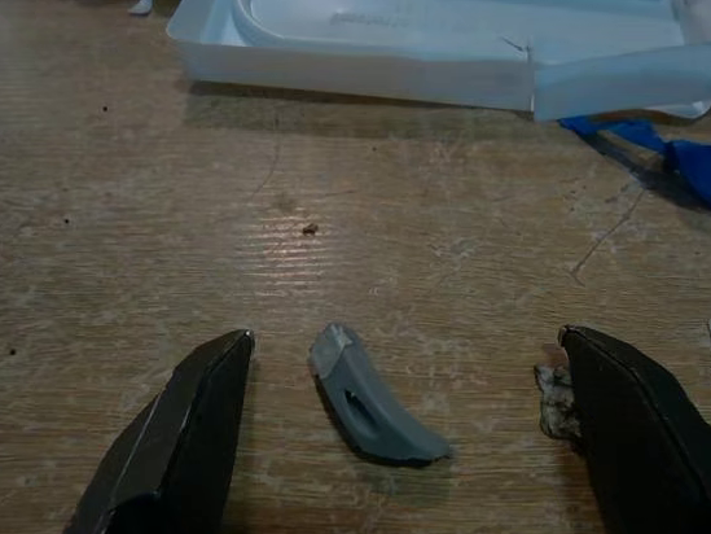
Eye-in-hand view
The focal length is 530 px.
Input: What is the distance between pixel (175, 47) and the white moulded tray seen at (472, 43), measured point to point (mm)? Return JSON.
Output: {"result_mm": 92}
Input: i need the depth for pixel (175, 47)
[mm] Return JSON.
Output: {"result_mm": 160}
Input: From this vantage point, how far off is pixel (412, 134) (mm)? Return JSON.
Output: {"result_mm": 160}
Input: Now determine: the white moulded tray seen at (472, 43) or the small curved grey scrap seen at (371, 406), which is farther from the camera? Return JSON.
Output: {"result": "white moulded tray"}
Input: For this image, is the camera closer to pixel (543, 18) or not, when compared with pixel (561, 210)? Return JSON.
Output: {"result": false}
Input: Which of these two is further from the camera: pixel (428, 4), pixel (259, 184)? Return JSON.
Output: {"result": "pixel (428, 4)"}
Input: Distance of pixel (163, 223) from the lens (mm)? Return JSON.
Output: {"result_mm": 137}
